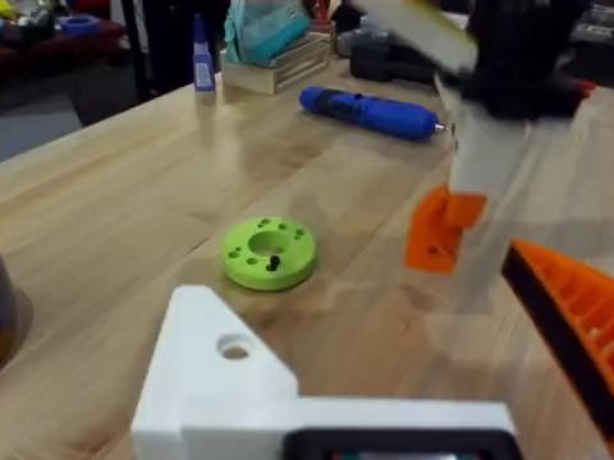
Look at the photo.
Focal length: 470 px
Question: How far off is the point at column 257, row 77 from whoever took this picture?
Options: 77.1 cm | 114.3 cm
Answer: 77.1 cm

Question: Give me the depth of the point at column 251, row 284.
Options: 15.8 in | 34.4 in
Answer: 15.8 in

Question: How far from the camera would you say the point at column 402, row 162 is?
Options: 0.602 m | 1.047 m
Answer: 0.602 m

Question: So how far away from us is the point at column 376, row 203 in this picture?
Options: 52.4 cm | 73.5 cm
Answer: 52.4 cm

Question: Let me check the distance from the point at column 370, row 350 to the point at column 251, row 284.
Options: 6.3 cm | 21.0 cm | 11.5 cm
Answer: 11.5 cm

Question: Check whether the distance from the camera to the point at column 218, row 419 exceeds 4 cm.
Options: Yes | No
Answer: Yes

